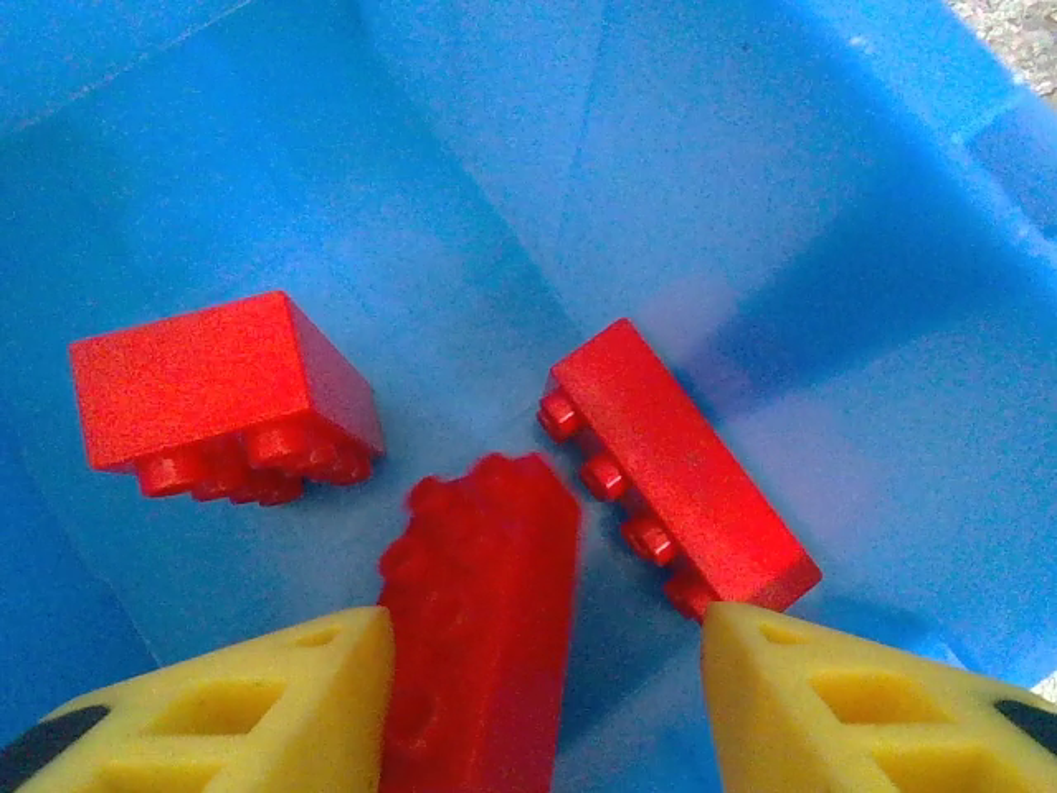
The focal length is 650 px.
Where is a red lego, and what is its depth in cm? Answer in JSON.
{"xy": [702, 521], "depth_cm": 12.3}
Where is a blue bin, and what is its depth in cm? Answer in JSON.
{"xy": [805, 189], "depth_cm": 7.0}
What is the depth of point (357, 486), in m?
0.153
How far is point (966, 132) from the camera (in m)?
0.053
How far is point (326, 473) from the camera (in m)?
0.125
